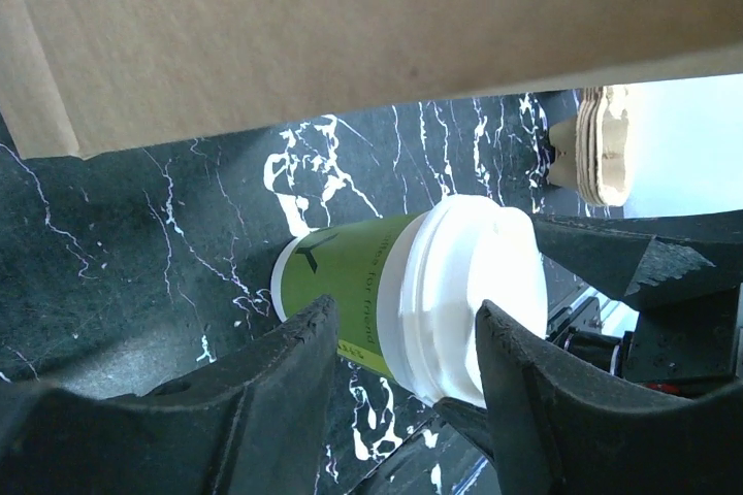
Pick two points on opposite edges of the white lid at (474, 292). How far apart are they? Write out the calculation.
True size: about 7.8 cm
Opposite edges: (466, 401), (482, 197)
Size in the image = sqrt((482 - 466)^2 + (401 - 197)^2) = 205 px
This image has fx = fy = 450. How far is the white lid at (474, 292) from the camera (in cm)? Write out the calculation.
Depth = focal length * true size / size in the image = 450 * 7.8 / 205 = 17.1 cm
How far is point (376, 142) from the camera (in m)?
0.291
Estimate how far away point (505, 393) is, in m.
0.103
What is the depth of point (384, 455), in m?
0.309
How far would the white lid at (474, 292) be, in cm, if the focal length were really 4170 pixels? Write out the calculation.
Depth = focal length * true size / size in the image = 4170 * 7.8 / 205 = 158.7 cm
